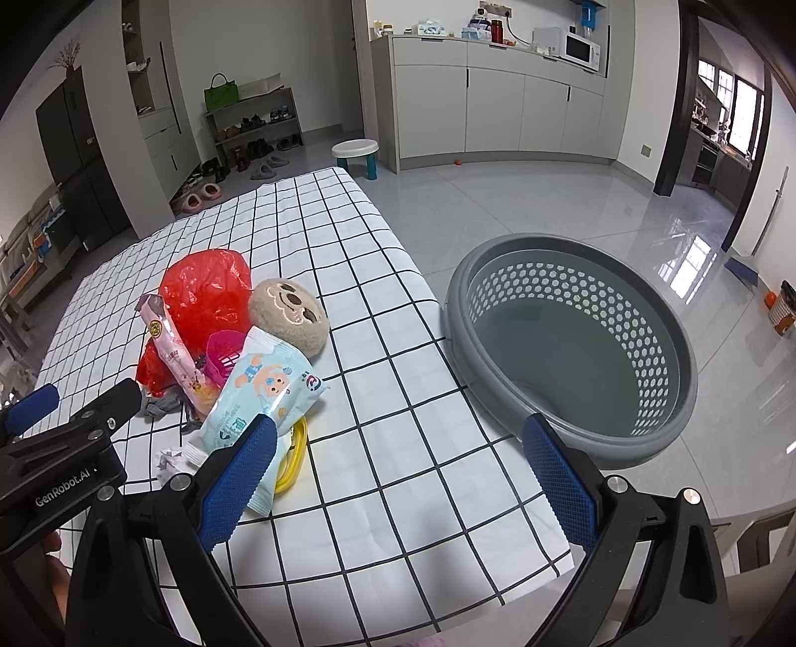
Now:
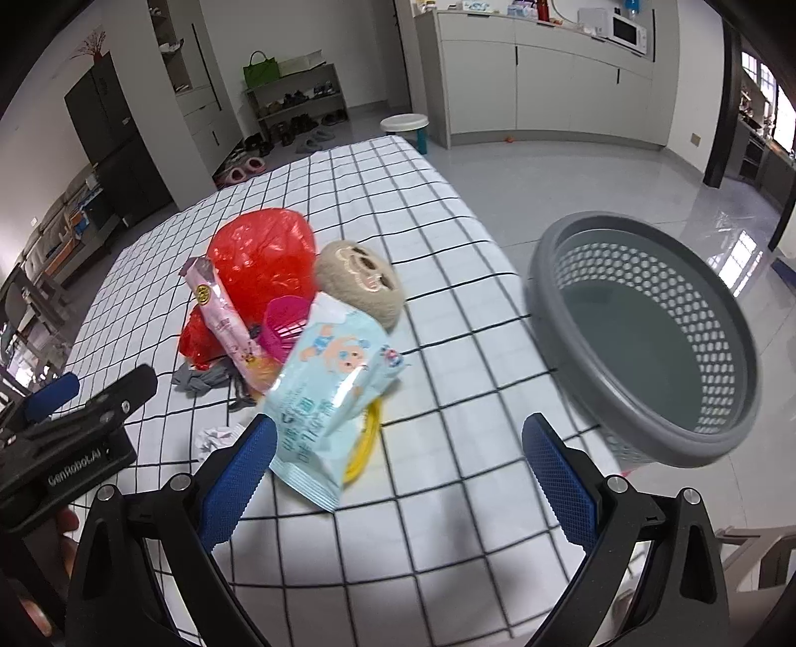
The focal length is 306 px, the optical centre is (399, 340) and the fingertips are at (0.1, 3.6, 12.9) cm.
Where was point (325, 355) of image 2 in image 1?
[254, 381]
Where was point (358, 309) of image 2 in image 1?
[285, 340]
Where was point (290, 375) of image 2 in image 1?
[226, 399]
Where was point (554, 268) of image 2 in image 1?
[474, 291]
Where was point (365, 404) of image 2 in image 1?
[291, 424]
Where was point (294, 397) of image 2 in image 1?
[230, 418]
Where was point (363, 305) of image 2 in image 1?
[289, 337]
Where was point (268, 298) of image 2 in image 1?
[211, 332]
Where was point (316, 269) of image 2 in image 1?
[250, 305]
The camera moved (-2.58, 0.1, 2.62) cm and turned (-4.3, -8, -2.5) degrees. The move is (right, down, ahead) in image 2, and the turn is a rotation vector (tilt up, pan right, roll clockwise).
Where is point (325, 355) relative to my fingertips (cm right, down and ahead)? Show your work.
Match in image 1: (254, 381)
Lens distortion: too large to triangulate
Depth by eye ≈ 16.1 cm
Right of the camera = (x - centre x) · depth / focal length = (325 - 399) · 16.1 / 306 = -3.9 cm
Down from the camera = (y - centre y) · depth / focal length = (355 - 340) · 16.1 / 306 = 0.8 cm
From the fingertips = (right, down, depth) - fingertips = (-3.9, 0.8, 16.1) - (0.1, 3.6, 12.9) = (-4.0, -2.8, 3.2) cm
Between the fingers? no
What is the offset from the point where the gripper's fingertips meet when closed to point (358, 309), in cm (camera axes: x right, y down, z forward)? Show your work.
Match in image 1: (285, 340)
Lens distortion: too large to triangulate
Depth by eye ≈ 19.2 cm
Right of the camera = (x - centre x) · depth / focal length = (358 - 399) · 19.2 / 306 = -2.6 cm
Down from the camera = (y - centre y) · depth / focal length = (309 - 340) · 19.2 / 306 = -1.9 cm
From the fingertips = (right, down, depth) - fingertips = (-2.6, -1.9, 19.2) - (0.1, 3.6, 12.9) = (-2.7, -5.5, 6.3) cm
Between the fingers? no
